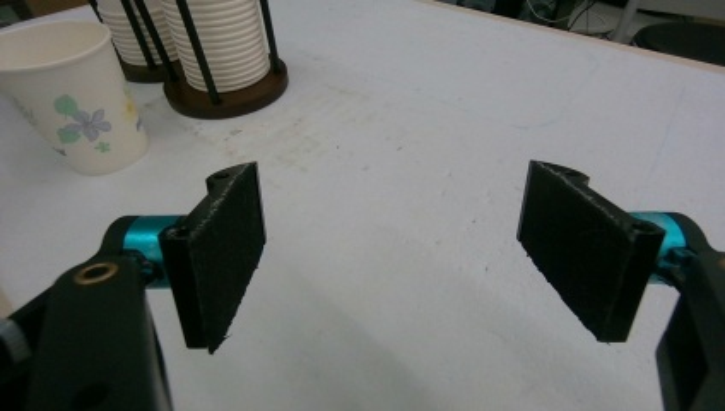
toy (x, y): Not in frame
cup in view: Y
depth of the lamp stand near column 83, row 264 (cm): Not visible
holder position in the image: column 224, row 96
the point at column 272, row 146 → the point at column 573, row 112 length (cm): 23.9
